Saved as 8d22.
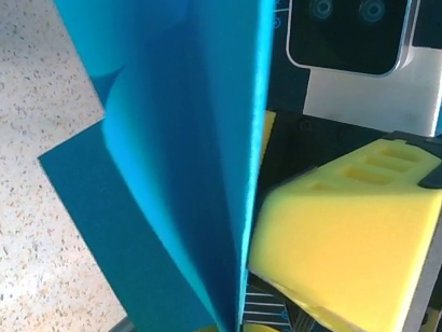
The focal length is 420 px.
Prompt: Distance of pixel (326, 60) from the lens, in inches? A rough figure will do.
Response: Around 6 inches

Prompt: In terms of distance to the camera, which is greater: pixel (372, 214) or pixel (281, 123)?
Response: Pixel (281, 123)

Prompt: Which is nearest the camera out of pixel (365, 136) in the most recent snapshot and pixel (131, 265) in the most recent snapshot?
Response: Pixel (131, 265) in the most recent snapshot

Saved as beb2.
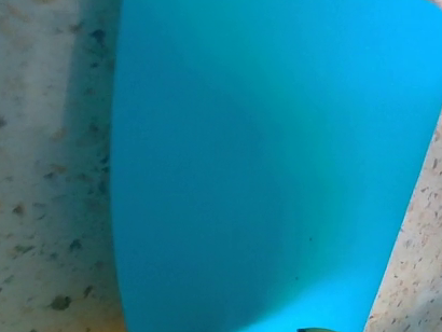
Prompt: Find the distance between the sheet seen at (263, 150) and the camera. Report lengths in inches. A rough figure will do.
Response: Around 4 inches

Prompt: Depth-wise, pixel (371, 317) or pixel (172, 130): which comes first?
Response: Pixel (172, 130)

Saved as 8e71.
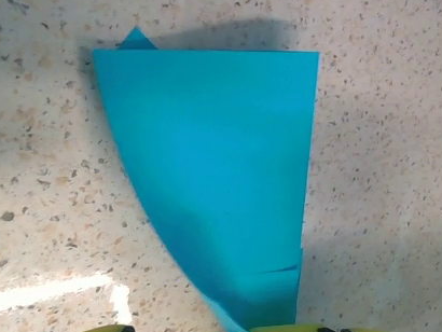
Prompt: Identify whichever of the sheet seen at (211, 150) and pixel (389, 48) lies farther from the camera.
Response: Pixel (389, 48)

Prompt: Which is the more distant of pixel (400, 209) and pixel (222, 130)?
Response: Pixel (400, 209)

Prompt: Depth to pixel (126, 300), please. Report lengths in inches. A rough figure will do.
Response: Around 7 inches

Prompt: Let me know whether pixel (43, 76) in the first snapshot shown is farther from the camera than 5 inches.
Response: Yes

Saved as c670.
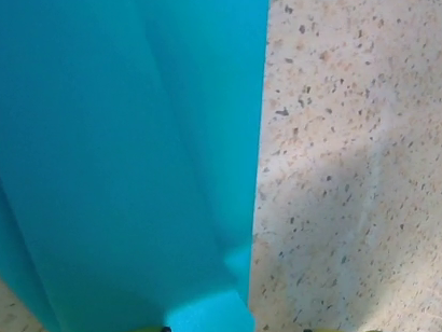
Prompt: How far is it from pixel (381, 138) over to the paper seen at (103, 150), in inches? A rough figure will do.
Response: Around 5 inches

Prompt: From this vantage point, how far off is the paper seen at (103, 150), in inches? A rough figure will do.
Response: Around 3 inches

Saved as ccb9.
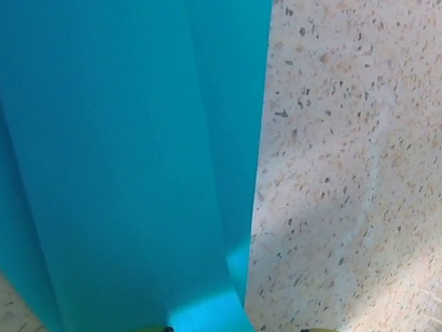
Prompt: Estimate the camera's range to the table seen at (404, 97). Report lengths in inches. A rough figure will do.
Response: Around 7 inches

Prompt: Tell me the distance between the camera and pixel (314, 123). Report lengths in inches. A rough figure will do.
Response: Around 5 inches

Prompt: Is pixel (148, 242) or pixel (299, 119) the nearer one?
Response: Pixel (148, 242)

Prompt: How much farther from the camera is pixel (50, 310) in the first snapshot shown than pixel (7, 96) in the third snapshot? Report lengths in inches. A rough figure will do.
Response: 7 inches

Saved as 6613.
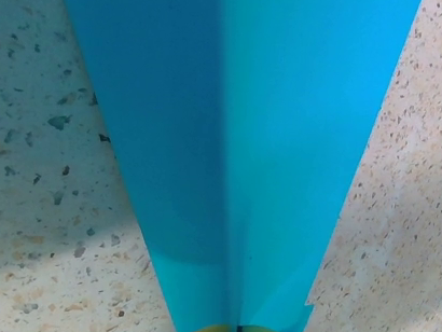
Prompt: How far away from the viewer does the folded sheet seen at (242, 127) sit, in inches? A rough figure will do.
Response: Around 5 inches

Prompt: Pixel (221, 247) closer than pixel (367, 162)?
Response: Yes

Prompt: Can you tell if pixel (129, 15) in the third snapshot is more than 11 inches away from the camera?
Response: No

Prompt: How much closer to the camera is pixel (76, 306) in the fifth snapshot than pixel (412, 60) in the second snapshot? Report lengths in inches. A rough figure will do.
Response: 1 inch

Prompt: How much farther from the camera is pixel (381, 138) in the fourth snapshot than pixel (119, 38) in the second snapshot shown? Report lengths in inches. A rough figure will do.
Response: 4 inches

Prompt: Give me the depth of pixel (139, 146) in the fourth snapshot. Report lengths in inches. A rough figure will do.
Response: Around 3 inches

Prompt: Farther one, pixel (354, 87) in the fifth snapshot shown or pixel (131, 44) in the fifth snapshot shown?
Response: Pixel (354, 87) in the fifth snapshot shown

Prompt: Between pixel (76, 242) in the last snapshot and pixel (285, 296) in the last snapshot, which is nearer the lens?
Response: Pixel (76, 242) in the last snapshot

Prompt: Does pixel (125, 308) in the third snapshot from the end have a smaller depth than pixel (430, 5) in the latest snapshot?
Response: Yes

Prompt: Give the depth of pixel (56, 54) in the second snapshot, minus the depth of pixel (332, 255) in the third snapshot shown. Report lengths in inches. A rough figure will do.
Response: -7 inches

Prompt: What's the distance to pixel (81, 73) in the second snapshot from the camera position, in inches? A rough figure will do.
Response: Around 3 inches

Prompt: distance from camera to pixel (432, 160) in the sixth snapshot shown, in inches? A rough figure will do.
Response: Around 8 inches

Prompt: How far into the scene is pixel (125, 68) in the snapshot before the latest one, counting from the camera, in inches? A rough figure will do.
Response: Around 3 inches

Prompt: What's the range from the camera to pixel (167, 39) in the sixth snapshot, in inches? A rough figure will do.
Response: Around 4 inches

